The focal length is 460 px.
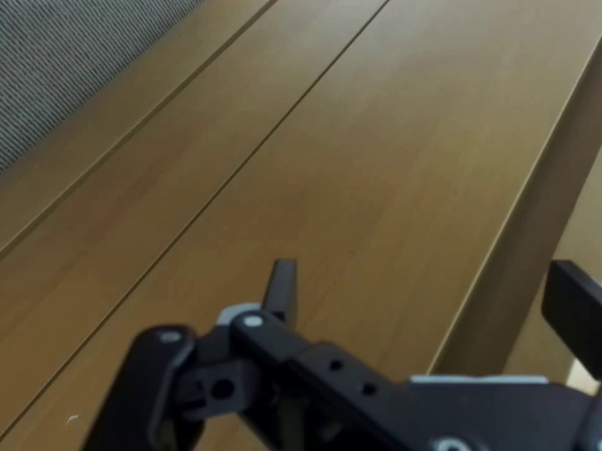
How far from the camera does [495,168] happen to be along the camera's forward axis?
234mm

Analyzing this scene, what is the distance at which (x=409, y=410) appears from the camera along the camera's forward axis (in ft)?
0.246

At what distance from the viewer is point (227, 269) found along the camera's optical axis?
0.930 ft

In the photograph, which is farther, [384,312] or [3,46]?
[3,46]

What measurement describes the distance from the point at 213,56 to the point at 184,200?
29.2cm

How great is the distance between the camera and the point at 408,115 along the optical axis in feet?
0.988

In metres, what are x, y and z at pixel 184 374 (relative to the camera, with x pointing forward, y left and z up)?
(0.101, 0.025, -0.032)

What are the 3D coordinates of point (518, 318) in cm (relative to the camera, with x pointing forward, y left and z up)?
(18.5, -9.0, -3.9)

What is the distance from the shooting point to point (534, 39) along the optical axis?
294mm

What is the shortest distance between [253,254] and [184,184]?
134 mm

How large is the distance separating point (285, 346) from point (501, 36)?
300 mm

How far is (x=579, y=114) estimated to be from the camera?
9.50 inches

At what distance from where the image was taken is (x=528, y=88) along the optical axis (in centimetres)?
26.4

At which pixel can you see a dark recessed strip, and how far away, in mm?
(554, 188), 219 mm

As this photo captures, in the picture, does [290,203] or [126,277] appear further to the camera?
[126,277]

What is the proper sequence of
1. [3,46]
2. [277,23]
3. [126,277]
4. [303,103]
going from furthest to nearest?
[3,46] > [277,23] > [303,103] > [126,277]

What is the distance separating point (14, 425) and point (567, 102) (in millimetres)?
368

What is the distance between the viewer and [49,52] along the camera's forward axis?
68.1 cm
